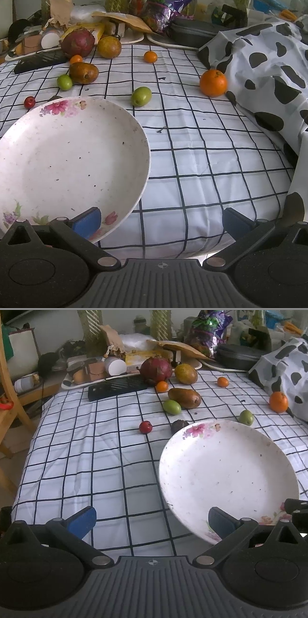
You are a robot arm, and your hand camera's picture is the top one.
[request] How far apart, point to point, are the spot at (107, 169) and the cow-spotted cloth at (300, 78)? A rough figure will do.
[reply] roughly 45 centimetres
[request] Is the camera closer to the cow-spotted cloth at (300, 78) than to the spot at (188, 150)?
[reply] no
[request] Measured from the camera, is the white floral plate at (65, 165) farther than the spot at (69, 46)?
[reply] no
